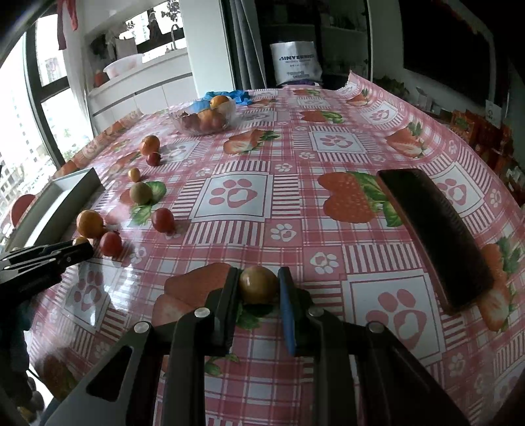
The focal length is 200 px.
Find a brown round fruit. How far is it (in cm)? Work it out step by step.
Pixel: (258, 281)
Edges: (258, 265), (258, 303)
Size in pixels = 303 − 265 = 38 px
Real size ≈ 2.1 cm
Distance from the camera = focal length × real size / size in pixels = 200 × 2.1 / 38 = 11.1 cm
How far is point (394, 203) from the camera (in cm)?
16.0
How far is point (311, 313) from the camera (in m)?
0.072
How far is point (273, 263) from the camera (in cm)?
14.1
